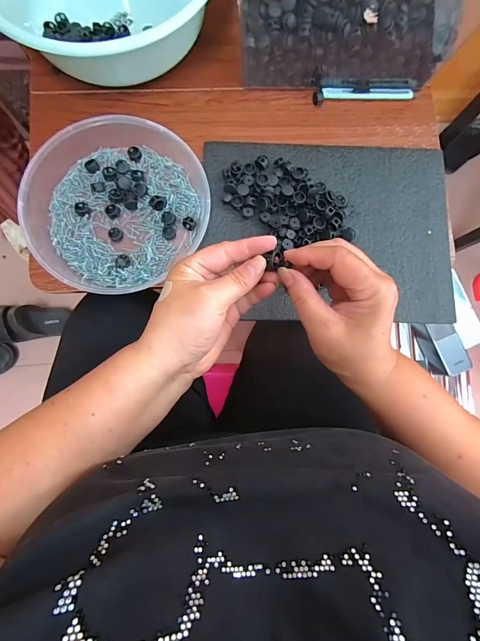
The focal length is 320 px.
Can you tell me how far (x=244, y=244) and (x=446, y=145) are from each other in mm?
1144

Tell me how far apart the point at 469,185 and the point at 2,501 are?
1408 mm

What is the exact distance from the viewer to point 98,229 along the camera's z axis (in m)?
0.429

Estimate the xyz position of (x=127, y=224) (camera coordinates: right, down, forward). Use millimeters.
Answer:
(-150, -129, 431)

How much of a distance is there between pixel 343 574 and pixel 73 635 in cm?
11.7

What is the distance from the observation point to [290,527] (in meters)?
0.168

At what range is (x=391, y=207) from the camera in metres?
0.448

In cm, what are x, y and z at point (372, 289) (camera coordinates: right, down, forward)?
(9.3, -2.1, 22.5)

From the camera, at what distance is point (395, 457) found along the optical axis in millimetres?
212

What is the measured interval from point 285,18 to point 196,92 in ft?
0.490

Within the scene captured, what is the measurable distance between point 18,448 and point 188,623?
163mm

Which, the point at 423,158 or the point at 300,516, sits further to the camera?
the point at 423,158

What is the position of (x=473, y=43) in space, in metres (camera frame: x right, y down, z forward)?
(0.670, -0.792, 0.921)

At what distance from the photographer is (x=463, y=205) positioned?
3.510 feet

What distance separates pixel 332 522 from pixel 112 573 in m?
0.107

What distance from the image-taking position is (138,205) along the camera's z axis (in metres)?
0.432

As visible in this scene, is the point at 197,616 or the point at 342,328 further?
the point at 342,328

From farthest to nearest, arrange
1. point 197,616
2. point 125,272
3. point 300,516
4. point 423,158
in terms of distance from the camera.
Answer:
point 423,158 > point 125,272 > point 300,516 > point 197,616

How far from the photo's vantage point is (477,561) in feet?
0.496

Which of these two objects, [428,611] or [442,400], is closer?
[428,611]

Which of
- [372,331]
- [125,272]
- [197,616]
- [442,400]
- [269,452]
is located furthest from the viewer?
[125,272]

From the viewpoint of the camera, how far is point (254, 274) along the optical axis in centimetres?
25.7

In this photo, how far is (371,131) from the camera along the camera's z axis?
1.557 feet
